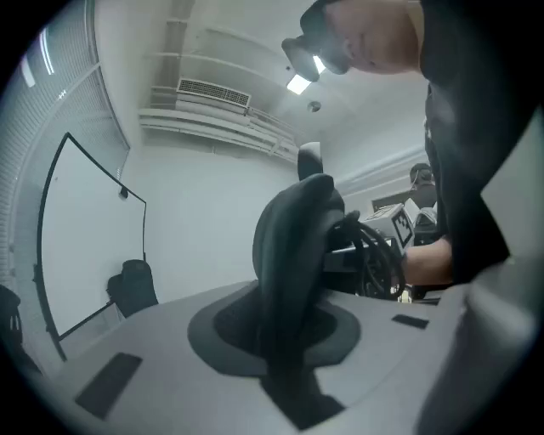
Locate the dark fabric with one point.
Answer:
[292,273]

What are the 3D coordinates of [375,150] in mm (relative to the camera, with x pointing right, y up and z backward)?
(1686, 1092, -1623)

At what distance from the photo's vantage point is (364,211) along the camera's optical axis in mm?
1982

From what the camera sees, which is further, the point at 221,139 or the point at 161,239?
the point at 221,139

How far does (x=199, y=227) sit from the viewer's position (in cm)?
158.6

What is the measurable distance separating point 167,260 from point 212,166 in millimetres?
1468

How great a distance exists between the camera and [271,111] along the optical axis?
1805 millimetres

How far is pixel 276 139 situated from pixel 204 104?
1.16 metres

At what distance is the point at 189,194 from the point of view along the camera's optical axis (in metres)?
1.58

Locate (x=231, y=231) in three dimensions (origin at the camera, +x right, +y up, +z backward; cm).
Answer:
(-58.2, -20.4, -179.6)

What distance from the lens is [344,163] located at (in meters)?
2.03

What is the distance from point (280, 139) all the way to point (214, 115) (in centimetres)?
103.6

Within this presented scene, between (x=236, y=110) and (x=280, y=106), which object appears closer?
(x=236, y=110)

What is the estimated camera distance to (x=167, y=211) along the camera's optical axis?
1.41 metres

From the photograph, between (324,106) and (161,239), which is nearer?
(161,239)

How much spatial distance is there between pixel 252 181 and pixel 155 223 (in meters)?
1.58

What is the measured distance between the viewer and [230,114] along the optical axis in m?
1.39

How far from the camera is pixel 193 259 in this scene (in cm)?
147.3
